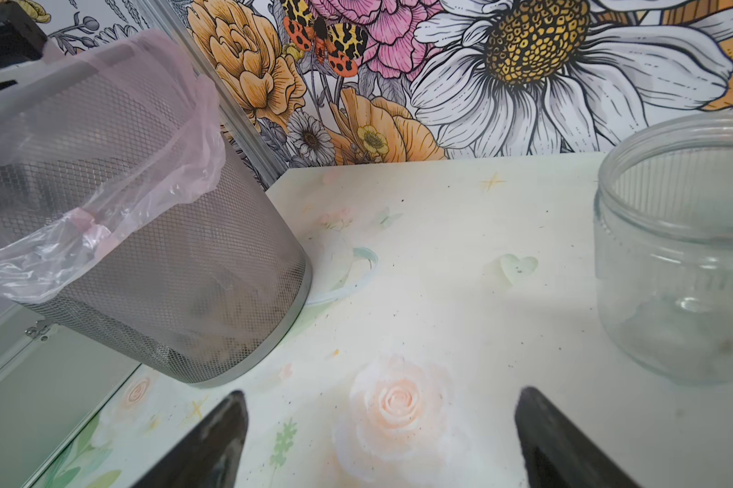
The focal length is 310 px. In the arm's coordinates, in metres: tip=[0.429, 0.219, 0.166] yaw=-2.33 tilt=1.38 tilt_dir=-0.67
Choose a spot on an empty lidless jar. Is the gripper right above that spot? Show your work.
Empty lidless jar: pixel (712, 272)
Where the gripper would land: below the image
Gap right in the image: about 0.121 m
Gap up in the image: about 0.041 m
Image right, in the arm's axes = (cos(yaw), sin(yaw)) = (cos(-2.33), sin(-2.33)) = (-0.688, -0.725)
Image up, in the arm's axes = (-sin(yaw), cos(yaw)) = (0.725, -0.688)
Move = gap right * image right + gap up * image up = 0.121 * (-0.688, -0.725) + 0.041 * (0.725, -0.688) = (-0.054, -0.116) m
Goal = tip + move = (0.429, 0.219) + (-0.054, -0.116) = (0.375, 0.103) m
Distance to move = sqrt((-0.054)^2 + (-0.116)^2) = 0.128 m
Lined up (within 0.02 m)? 0.128 >= 0.02, so no
